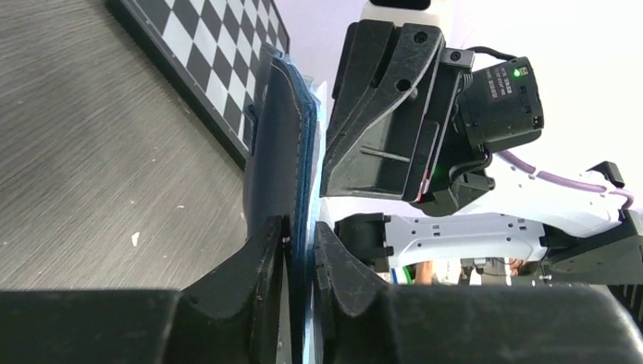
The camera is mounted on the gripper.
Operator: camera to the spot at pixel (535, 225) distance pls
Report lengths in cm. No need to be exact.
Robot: approximately 51 centimeters
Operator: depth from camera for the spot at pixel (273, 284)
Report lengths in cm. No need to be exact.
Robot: approximately 10 centimeters
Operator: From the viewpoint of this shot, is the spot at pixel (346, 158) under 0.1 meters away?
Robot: nope
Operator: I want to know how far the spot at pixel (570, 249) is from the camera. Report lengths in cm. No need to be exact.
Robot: approximately 49 centimeters
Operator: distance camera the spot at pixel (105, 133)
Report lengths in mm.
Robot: approximately 273 millimeters
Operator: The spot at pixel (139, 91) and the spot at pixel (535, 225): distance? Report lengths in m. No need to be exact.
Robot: approximately 0.47 meters
